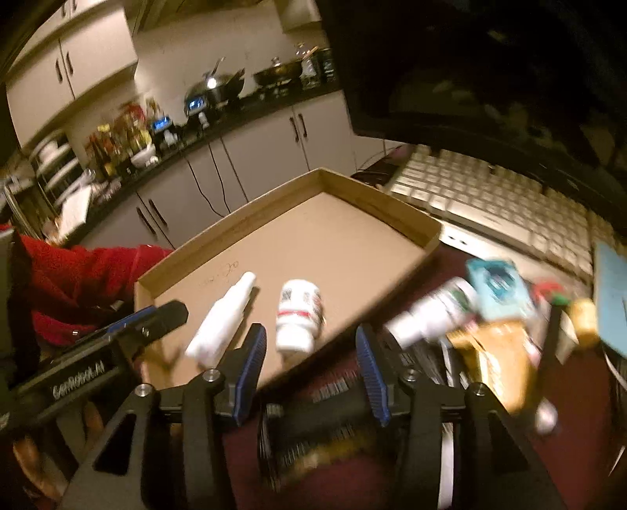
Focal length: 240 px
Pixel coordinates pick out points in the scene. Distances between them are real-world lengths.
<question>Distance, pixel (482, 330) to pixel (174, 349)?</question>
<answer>0.282 m.</answer>
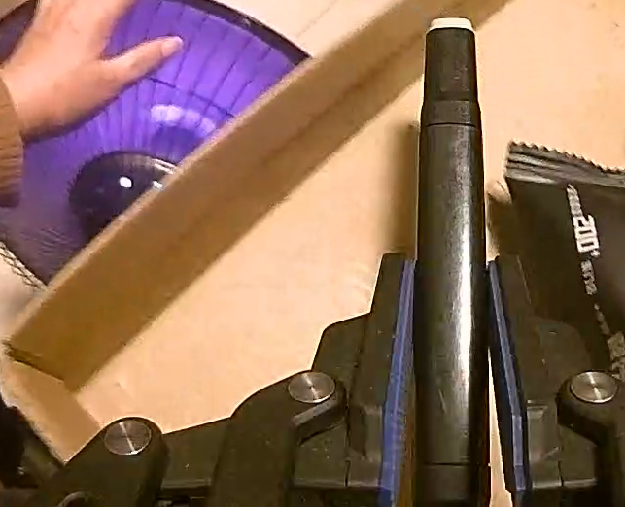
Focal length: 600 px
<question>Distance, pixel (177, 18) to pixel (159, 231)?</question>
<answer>0.288 m.</answer>
